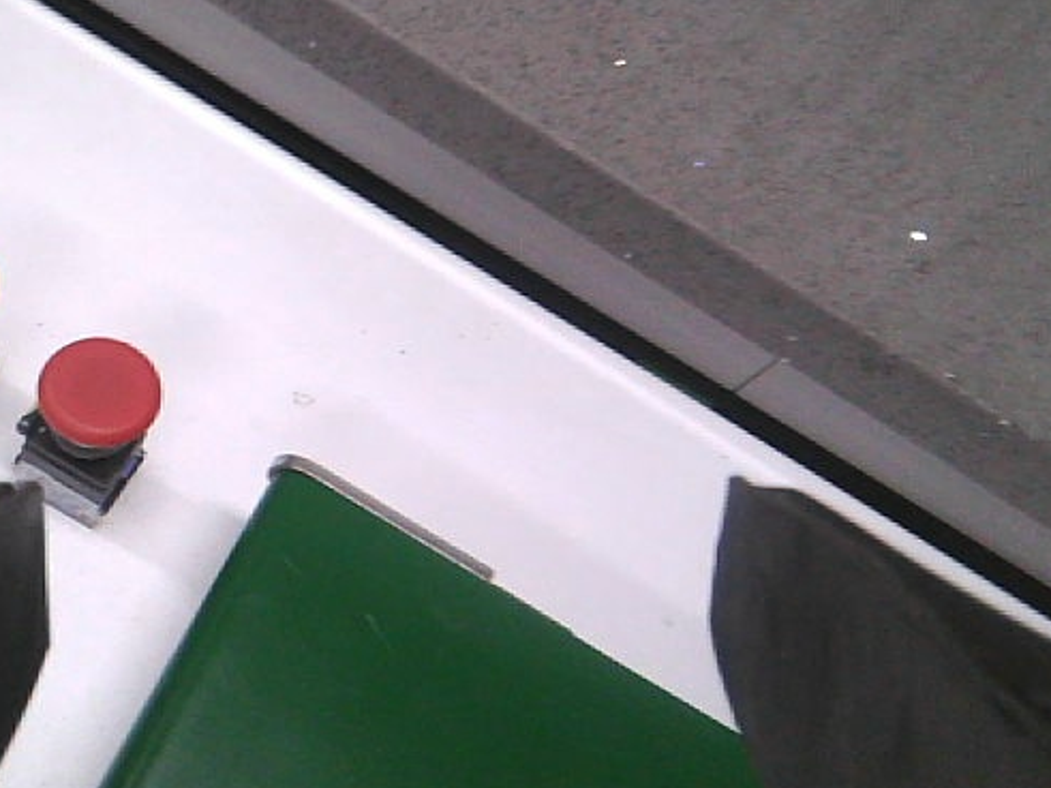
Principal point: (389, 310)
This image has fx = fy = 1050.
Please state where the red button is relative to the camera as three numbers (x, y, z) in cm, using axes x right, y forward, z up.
(-9.2, 33.4, -2.5)

